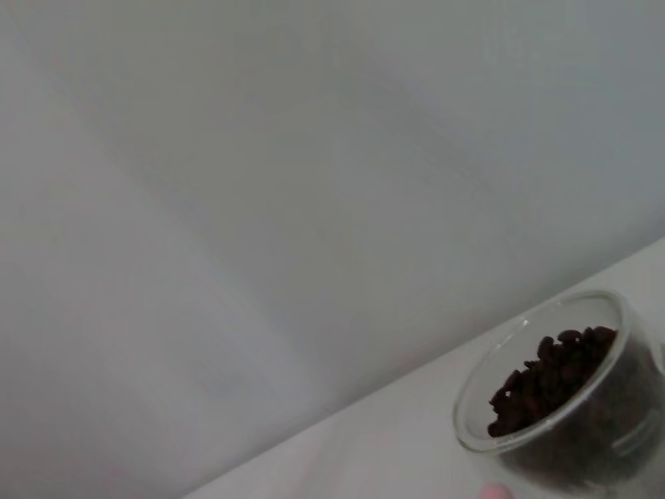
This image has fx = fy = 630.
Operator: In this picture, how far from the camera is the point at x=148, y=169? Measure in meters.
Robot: 0.536 m
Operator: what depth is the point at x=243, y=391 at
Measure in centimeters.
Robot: 63.7 cm
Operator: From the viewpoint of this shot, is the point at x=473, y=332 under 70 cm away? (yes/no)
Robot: yes
